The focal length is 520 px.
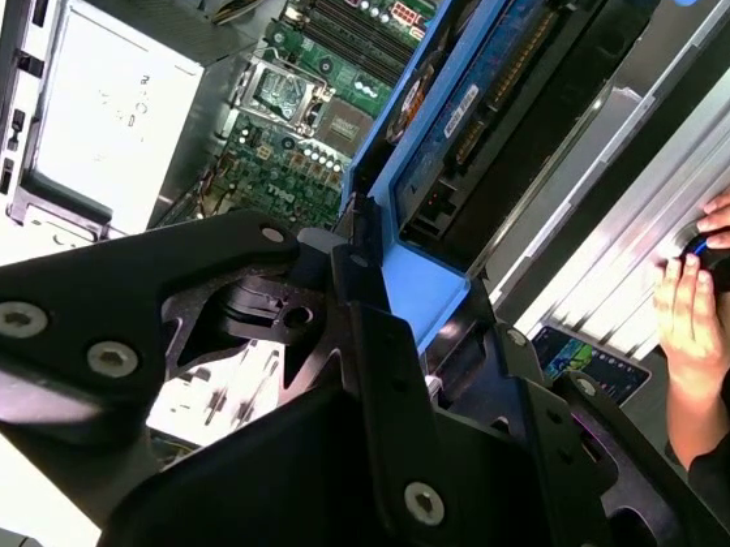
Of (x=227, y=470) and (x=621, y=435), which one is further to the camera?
(x=621, y=435)

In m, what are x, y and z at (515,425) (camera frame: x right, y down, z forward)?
(0.028, 0.028, 0.095)

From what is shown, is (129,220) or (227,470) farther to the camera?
(129,220)

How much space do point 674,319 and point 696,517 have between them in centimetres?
50.5

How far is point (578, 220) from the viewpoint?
1.077ft

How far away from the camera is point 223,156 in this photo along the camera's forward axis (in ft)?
1.551

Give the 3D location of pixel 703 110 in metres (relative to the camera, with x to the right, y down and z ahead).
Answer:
(0.308, -0.149, 0.458)

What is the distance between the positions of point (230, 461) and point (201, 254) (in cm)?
4.0

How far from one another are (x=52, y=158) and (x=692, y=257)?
548mm

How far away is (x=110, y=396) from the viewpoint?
2.47 inches

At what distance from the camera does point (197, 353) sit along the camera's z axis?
0.337 ft

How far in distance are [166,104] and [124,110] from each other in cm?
2.6

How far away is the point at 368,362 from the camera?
83 mm

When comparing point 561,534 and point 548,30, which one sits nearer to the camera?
point 561,534

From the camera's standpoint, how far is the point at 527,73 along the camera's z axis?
12.2 cm

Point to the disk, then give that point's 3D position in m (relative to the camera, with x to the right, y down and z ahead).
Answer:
(488, 120), at (0.031, -0.038, 0.128)

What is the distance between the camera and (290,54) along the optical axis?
42.2 cm

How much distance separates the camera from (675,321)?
520mm
